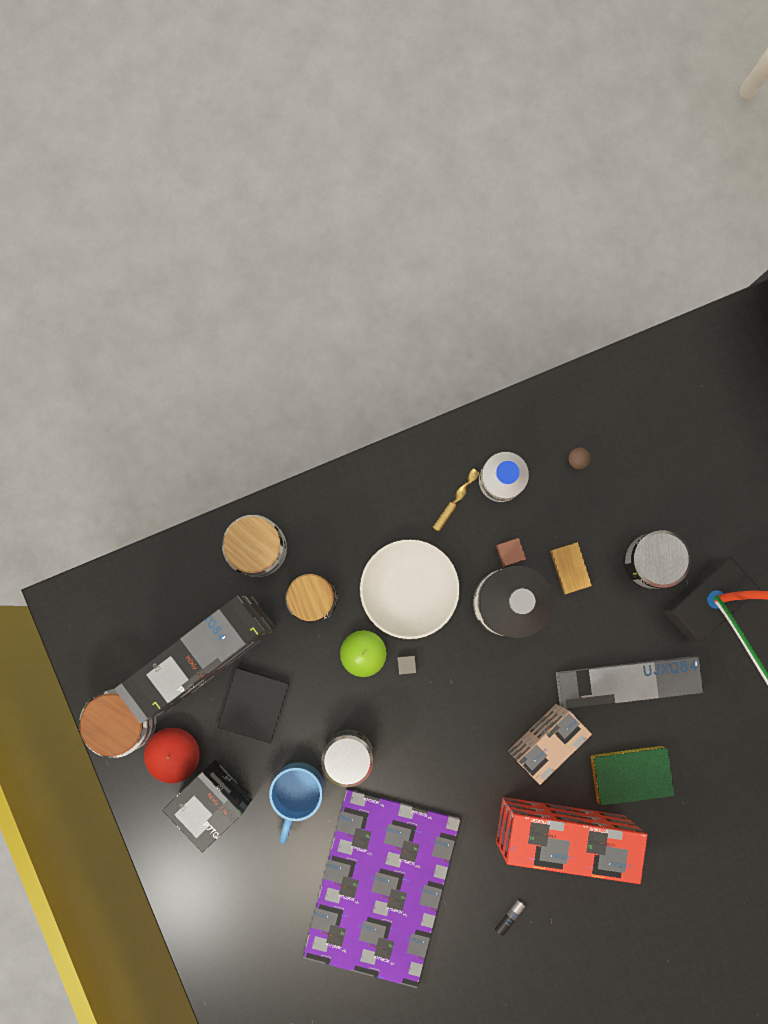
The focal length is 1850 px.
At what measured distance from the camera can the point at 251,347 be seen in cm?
322.9

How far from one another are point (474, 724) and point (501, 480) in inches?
13.66

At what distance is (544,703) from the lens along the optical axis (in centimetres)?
248.0

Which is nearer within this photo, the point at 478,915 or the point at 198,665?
the point at 198,665

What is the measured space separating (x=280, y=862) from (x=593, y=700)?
470mm

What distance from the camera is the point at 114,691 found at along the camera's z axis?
7.754ft

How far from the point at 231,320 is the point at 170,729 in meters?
1.012

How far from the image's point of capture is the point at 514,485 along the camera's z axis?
2.384m

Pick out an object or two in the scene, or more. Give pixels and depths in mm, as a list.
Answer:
- block [570, 568]: 2469 mm
- jar [113, 726]: 2342 mm

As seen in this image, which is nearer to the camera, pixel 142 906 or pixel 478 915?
pixel 478 915

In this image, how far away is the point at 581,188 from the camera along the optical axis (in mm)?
3246

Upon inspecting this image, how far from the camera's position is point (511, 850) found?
2253 millimetres

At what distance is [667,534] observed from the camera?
2.382 meters

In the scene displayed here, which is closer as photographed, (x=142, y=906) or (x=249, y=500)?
(x=249, y=500)

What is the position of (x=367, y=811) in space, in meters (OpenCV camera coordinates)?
(-0.022, 0.397, 2.448)

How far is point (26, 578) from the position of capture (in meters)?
3.205

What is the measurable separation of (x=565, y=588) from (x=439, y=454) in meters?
0.248

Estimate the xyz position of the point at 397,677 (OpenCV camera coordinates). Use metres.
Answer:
(0.018, 0.222, 2.481)
